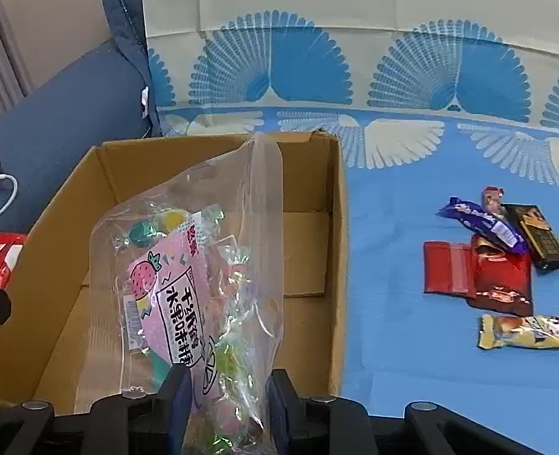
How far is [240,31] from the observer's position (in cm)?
68.2

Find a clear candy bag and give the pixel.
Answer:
[194, 289]

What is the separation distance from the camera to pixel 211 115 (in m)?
0.764

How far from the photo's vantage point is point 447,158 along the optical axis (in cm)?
62.7

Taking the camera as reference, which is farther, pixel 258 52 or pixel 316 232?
pixel 258 52

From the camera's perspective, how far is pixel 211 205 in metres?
0.171

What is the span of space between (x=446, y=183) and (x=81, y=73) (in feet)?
1.897

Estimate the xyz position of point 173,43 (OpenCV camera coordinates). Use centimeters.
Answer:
(-16.9, -30.8, 69.5)

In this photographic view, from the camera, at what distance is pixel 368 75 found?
68.6 centimetres

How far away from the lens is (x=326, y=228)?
502 millimetres

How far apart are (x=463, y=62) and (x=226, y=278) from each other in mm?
644

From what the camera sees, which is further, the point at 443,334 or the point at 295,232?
the point at 295,232

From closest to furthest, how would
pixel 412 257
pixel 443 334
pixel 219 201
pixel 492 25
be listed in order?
pixel 219 201 < pixel 443 334 < pixel 412 257 < pixel 492 25

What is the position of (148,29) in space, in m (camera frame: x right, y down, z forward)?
(-0.210, -0.336, 0.684)

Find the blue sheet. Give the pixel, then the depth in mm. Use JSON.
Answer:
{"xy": [536, 409], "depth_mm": 332}

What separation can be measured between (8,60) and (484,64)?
1.055m

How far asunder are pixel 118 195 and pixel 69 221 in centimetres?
10.6

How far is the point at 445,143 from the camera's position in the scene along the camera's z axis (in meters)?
0.652

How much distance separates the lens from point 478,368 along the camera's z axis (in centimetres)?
37.4
